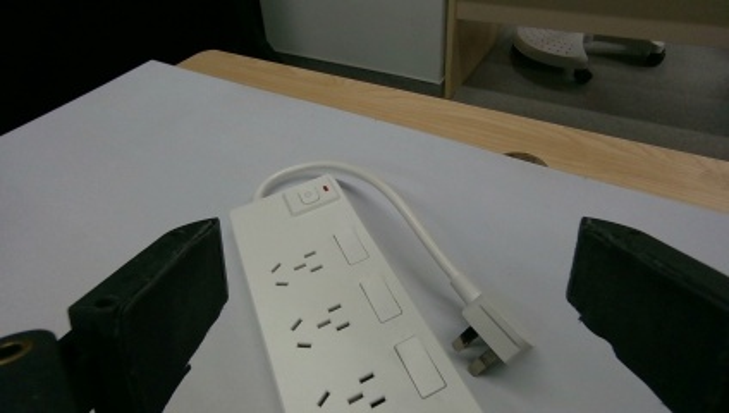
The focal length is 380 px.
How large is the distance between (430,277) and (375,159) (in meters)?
0.135

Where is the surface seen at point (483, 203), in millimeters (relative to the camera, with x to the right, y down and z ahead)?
(95, -2, 295)

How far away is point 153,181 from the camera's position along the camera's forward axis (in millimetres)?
356

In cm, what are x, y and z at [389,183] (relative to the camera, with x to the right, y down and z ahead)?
(2.2, -2.0, 32.2)

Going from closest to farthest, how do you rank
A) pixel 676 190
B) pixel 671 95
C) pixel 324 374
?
pixel 324 374
pixel 676 190
pixel 671 95

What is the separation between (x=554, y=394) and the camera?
7.69 inches

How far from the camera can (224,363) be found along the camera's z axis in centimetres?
22.4

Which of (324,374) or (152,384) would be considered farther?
(324,374)

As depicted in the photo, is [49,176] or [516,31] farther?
[516,31]

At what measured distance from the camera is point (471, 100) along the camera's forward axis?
1521 millimetres

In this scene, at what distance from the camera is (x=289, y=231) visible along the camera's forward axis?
0.260 meters

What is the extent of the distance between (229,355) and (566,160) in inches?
12.89

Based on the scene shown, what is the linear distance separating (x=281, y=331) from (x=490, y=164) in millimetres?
223

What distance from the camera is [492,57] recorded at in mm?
1763

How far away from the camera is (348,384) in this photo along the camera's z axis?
0.610 feet

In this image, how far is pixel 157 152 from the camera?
391 mm

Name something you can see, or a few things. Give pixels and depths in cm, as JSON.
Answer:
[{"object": "white plug", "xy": [490, 341], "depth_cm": 18.9}, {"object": "switch", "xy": [308, 198], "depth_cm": 28.0}, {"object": "power strip", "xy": [332, 314], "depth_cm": 21.3}]

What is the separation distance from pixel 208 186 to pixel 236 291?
0.125 metres
